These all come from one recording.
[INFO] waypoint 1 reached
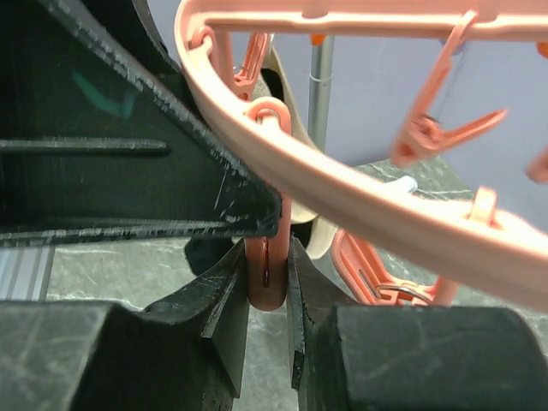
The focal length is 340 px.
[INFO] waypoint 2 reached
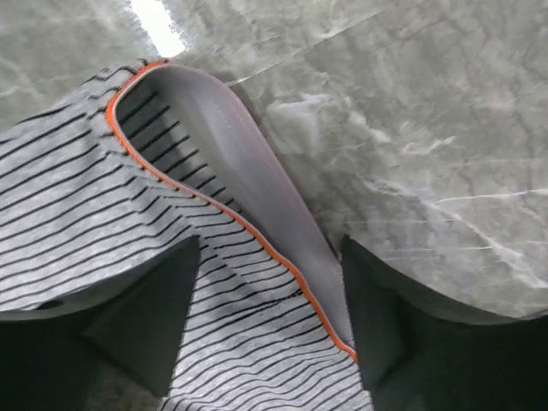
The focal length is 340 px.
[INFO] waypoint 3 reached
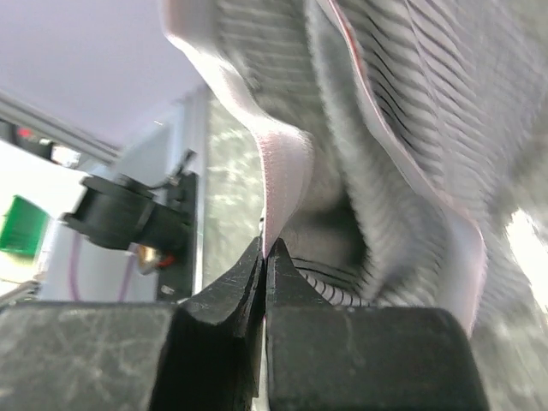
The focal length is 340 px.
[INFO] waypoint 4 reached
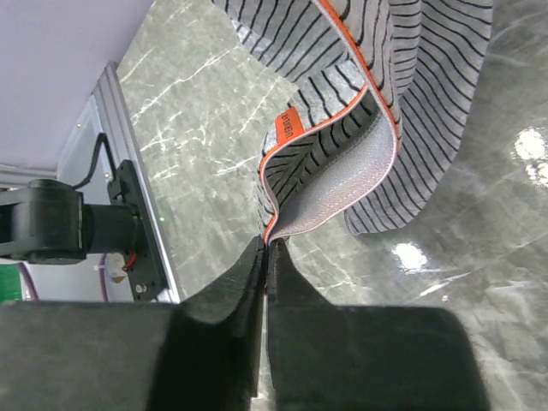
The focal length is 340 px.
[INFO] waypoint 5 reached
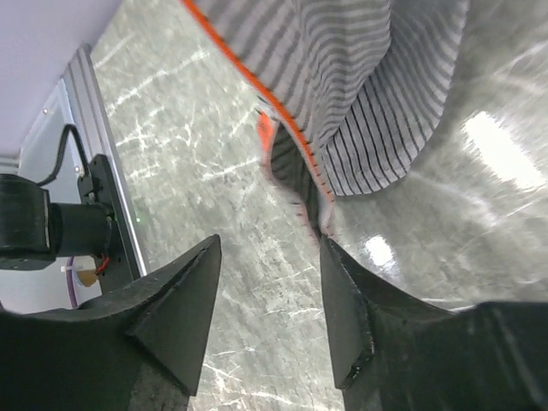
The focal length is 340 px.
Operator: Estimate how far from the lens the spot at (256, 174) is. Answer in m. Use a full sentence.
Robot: Measured from the camera, the spot at (256, 174) is 0.299 meters away.
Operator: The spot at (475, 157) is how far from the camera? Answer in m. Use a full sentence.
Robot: The spot at (475, 157) is at a depth of 0.202 meters.
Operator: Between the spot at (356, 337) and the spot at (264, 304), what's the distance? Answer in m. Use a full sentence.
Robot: The distance separating the spot at (356, 337) and the spot at (264, 304) is roughly 0.219 meters.
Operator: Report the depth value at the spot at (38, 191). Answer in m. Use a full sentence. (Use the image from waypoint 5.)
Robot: Along the camera's viewing axis, the spot at (38, 191) is 0.337 meters out.
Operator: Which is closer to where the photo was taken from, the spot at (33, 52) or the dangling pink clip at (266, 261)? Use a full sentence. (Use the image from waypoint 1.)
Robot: Of the spot at (33, 52) and the dangling pink clip at (266, 261), the camera is closer to the spot at (33, 52).
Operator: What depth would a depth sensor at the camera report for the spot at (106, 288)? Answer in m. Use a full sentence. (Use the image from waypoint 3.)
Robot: Along the camera's viewing axis, the spot at (106, 288) is 0.578 meters out.
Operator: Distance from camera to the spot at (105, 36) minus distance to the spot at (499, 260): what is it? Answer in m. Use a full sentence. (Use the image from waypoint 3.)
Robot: Along the viewing axis, the spot at (105, 36) lies beyond the spot at (499, 260) by 0.279 meters.
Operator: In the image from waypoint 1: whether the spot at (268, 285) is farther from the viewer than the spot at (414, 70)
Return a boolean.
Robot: False
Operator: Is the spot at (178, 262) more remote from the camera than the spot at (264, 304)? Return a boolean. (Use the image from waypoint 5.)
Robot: False
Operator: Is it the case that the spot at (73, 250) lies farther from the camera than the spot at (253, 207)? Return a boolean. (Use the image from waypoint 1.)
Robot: True
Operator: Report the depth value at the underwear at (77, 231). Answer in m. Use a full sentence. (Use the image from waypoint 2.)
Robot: The depth of the underwear at (77, 231) is 0.153 meters.
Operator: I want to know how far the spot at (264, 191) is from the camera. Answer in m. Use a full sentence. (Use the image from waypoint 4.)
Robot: The z-distance from the camera to the spot at (264, 191) is 0.124 meters.
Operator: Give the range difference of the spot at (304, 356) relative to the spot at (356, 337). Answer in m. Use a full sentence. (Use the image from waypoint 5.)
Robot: Relative to the camera, the spot at (304, 356) is deeper than the spot at (356, 337) by 0.184 meters.
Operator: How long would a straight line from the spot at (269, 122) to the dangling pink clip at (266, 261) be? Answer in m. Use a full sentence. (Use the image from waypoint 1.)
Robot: distance from the spot at (269, 122) to the dangling pink clip at (266, 261) is roughly 0.047 meters
